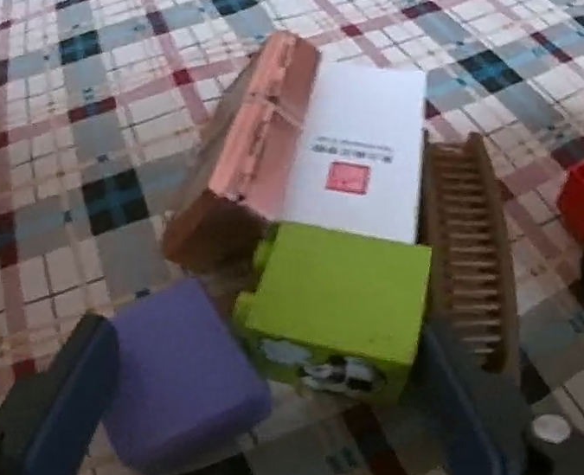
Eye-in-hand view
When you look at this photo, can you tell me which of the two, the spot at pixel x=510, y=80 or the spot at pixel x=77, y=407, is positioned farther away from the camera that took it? spot at pixel x=510, y=80
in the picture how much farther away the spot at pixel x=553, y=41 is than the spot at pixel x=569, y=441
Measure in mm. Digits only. 148
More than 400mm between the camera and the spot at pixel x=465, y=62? no
